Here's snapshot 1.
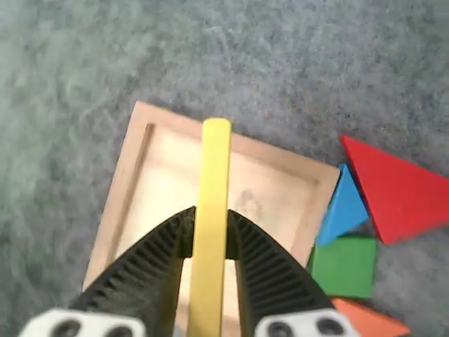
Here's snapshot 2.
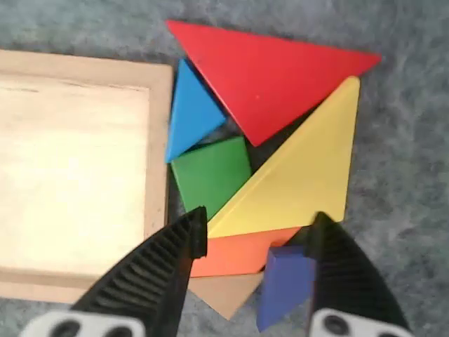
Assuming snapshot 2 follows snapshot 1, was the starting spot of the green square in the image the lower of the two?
yes
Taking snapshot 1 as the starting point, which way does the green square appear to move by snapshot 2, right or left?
left
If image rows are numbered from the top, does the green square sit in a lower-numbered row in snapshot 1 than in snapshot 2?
no
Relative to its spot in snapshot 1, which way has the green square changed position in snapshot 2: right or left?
left
